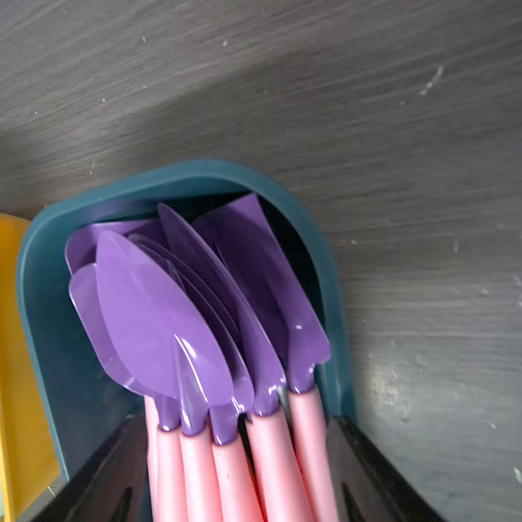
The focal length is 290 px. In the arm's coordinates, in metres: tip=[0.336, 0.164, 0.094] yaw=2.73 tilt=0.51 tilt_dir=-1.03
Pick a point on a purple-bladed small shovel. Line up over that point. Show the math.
Purple-bladed small shovel: at (264, 263)
Where the gripper would land: (277, 375)
Offset right in the image ≈ -0.008 m
Offset up in the image ≈ 0.044 m
Image right, in the arm's axes = (cos(yaw), sin(yaw)) = (cos(2.73), sin(2.73)) = (-0.916, 0.400)
Image up, in the arm's axes = (-sin(yaw), cos(yaw)) = (-0.400, -0.916)
Move = offset right × image right + offset up × image up = -0.008 × (-0.916, 0.400) + 0.044 × (-0.400, -0.916) = (-0.010, -0.044) m
Target = tip + move = (0.336, 0.164) + (-0.010, -0.044) = (0.326, 0.120) m
Length of the move = √((-0.010)² + (-0.044)²) = 0.045 m
Already lined up (within 0.02 m)? 0.045 ≥ 0.02, so no
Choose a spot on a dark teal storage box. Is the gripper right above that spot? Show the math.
Dark teal storage box: at (88, 403)
Where the gripper would land: (277, 375)
Offset right in the image ≈ -0.116 m
Offset up in the image ≈ -0.043 m
Image right, in the arm's axes = (cos(yaw), sin(yaw)) = (cos(2.73), sin(2.73)) = (-0.916, 0.400)
Image up, in the arm's axes = (-sin(yaw), cos(yaw)) = (-0.400, -0.916)
Move = offset right × image right + offset up × image up = -0.116 × (-0.916, 0.400) + (-0.043) × (-0.400, -0.916) = (0.123, -0.007) m
Target = tip + move = (0.336, 0.164) + (0.123, -0.007) = (0.459, 0.157) m
Length of the move = √(0.123² + (-0.007)²) = 0.123 m
Lined up (within 0.02 m)? 0.123 ≥ 0.02, so no
